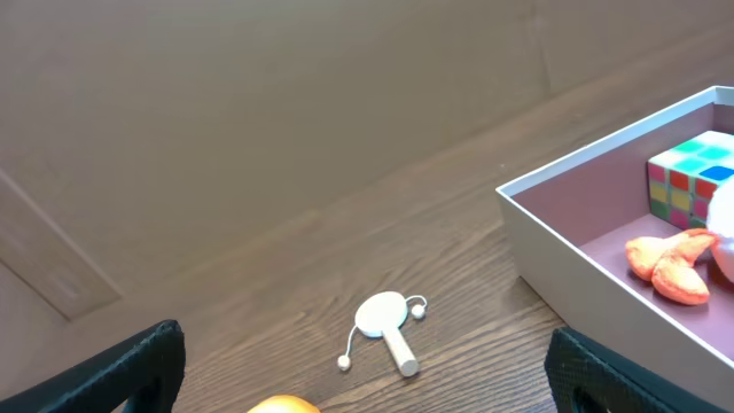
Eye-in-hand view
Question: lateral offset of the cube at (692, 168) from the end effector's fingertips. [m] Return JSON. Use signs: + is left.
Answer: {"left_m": -0.241}

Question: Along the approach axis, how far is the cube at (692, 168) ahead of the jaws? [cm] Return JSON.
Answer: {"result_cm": 18.9}

